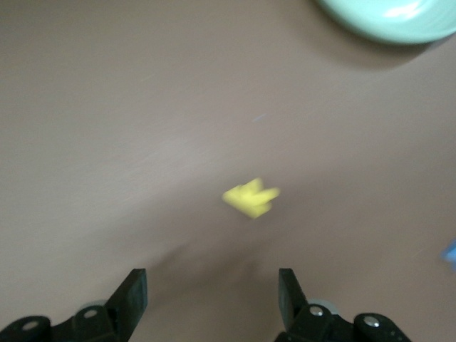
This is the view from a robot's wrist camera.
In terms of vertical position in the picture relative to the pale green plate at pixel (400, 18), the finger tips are further down.
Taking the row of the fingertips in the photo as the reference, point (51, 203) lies above it.
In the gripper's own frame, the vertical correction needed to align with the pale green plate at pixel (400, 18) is 198 mm up.
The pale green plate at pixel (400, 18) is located 282 mm from the end effector's fingertips.
